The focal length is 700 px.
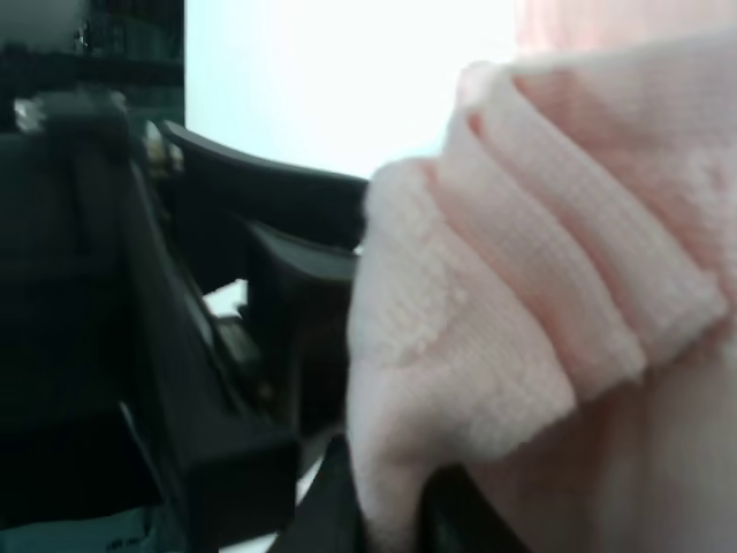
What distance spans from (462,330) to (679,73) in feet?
0.156

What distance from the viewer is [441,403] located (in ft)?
0.297

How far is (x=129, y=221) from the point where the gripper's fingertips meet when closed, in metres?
0.067

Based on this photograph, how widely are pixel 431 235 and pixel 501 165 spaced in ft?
0.050

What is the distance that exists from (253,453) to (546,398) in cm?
4.7

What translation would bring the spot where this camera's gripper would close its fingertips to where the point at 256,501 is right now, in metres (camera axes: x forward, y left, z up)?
(-0.009, 0.020, -0.005)

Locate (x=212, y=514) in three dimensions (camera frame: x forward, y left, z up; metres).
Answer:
(0.094, 0.021, -0.031)

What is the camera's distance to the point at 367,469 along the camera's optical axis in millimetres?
89

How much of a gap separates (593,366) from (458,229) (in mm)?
27

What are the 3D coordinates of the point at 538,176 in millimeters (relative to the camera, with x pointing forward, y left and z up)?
(101, -24, 15)

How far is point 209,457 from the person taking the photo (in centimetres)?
10.6

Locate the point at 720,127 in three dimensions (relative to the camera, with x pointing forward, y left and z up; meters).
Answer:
(0.098, -0.048, 0.021)

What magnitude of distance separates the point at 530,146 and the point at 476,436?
42mm

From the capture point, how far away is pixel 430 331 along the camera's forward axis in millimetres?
93

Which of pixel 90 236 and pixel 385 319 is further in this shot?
pixel 90 236

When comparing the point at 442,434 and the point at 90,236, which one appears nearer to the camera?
the point at 442,434

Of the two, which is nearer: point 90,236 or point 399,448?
point 399,448

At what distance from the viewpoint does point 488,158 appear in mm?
101

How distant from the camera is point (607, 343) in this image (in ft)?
0.321

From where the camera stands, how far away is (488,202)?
100mm

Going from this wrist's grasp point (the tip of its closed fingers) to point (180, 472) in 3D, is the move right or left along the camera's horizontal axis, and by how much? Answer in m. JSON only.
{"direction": "left", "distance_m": 0.030}

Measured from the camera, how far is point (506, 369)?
92 mm

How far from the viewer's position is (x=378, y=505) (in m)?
0.089

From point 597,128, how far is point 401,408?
50 millimetres
